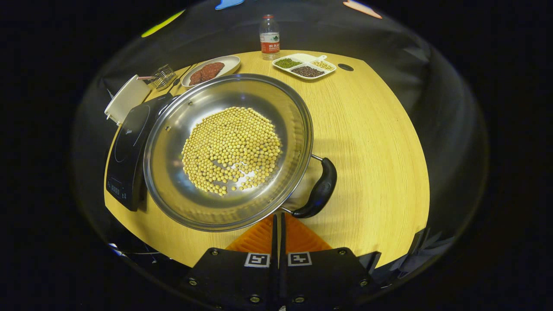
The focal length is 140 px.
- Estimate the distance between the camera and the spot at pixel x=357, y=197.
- 0.178 m
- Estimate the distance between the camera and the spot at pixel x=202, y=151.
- 0.210 m
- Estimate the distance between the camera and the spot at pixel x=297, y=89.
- 0.277 m
